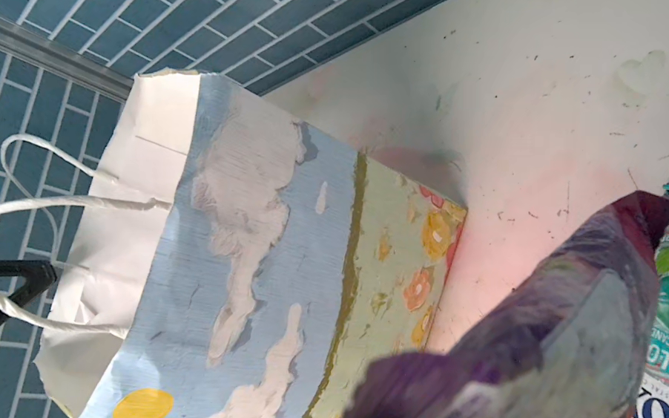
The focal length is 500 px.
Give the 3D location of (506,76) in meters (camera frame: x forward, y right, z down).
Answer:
(0.461, 0.164, -0.115)

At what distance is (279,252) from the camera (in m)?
0.32

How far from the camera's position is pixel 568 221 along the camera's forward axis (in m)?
0.38

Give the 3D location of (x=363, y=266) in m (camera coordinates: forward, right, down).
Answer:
(0.368, 0.023, 0.040)

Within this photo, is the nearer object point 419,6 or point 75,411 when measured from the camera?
point 75,411

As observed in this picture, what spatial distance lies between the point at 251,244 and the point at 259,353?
67mm

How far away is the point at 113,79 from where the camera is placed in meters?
0.86

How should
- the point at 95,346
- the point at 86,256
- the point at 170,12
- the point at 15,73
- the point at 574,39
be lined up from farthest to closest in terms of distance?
the point at 15,73 → the point at 170,12 → the point at 574,39 → the point at 86,256 → the point at 95,346

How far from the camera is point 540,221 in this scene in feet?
1.30

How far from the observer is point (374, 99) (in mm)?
601

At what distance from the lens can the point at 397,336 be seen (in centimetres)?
40.7

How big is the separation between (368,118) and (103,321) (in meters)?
0.36

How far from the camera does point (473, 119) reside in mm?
478

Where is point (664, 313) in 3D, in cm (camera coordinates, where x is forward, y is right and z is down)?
(27.8, 19.4, 5.7)

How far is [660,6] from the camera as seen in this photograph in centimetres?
37.0

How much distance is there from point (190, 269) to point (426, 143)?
311mm

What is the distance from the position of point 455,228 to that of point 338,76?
30.8cm

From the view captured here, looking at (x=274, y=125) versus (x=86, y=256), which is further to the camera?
(x=86, y=256)

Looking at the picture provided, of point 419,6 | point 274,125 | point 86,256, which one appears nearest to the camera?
point 274,125

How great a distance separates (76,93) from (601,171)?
778mm

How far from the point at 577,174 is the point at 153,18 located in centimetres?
58.0

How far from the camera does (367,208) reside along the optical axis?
363 mm

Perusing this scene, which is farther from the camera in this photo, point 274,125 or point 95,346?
point 95,346
